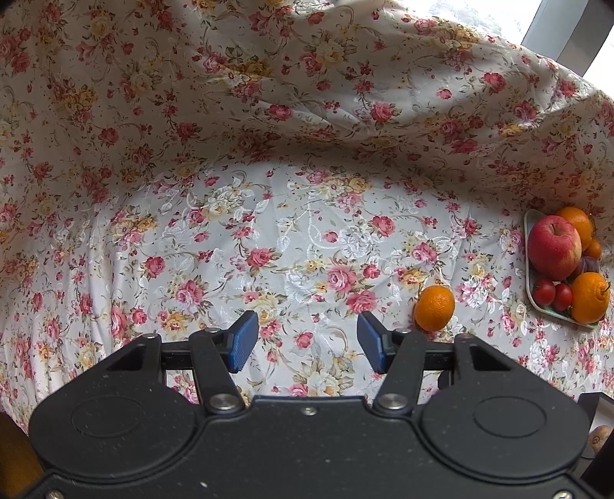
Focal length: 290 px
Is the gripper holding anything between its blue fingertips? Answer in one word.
No
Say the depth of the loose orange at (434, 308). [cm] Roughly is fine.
approximately 23cm
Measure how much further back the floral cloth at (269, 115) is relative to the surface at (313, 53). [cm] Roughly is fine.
approximately 4cm
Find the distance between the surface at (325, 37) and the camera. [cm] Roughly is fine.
approximately 22cm
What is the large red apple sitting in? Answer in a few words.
A shallow dish of fruit
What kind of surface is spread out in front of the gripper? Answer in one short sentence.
It is a pale cloth printed with red, pink and yellow flowers.
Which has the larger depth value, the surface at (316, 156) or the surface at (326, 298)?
the surface at (316, 156)
